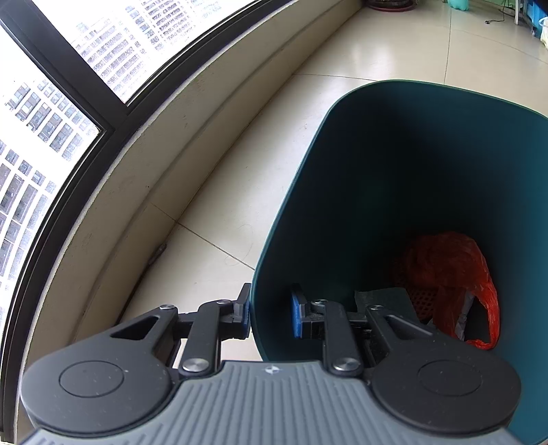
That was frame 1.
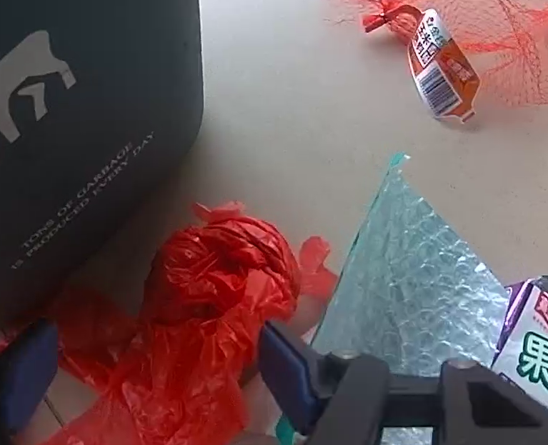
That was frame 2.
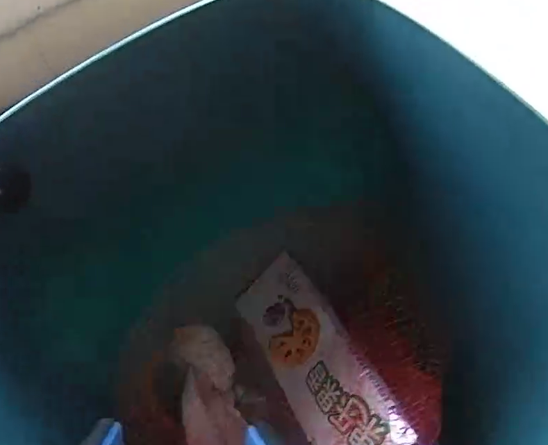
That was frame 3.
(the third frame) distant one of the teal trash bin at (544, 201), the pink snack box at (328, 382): pink snack box
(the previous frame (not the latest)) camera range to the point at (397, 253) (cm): 23.5
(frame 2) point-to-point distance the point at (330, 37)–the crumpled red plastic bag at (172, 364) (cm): 21.7
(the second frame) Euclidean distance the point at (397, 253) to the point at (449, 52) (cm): 13.4
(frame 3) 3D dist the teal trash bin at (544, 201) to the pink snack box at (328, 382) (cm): 15.0
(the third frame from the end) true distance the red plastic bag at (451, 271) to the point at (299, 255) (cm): 24.4
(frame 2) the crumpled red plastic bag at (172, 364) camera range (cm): 21.3
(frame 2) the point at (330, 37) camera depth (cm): 31.7
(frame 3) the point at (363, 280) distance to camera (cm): 31.2
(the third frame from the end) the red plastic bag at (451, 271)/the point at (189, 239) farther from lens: point at (189, 239)
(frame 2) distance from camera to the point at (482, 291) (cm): 22.9
